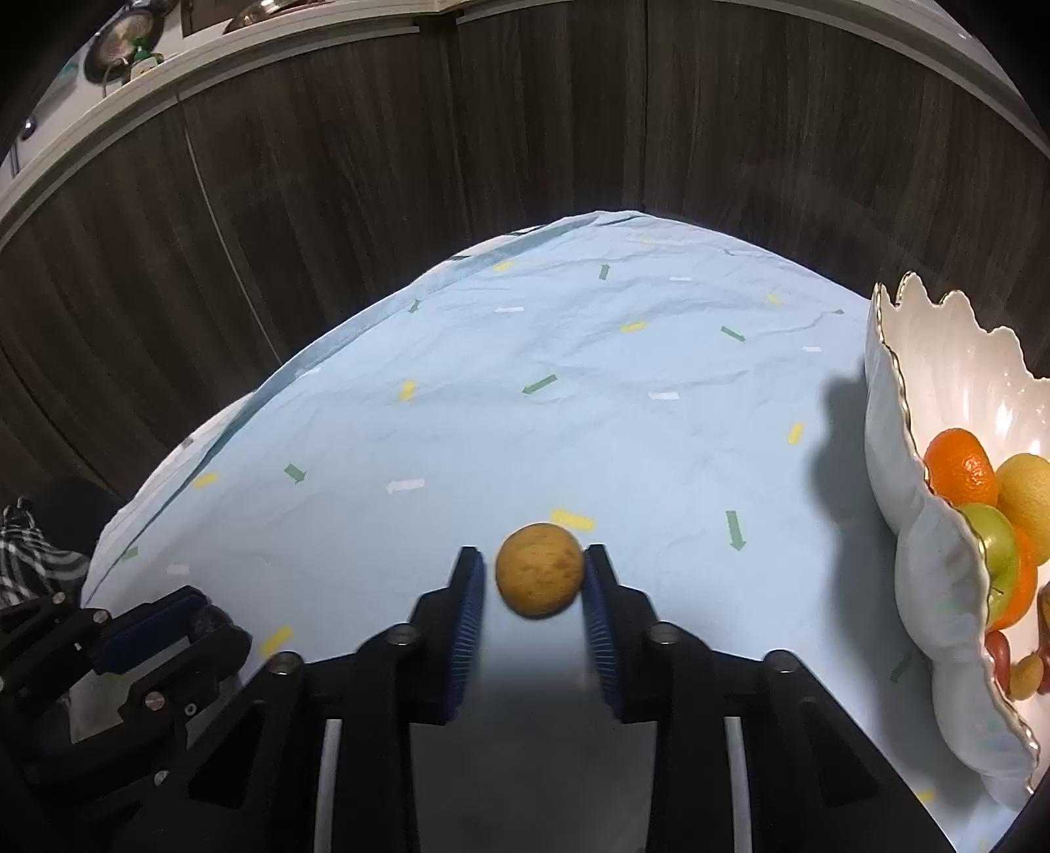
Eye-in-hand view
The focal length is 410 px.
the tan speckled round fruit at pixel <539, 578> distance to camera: 10.5cm
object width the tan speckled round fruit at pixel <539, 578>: 2.5cm
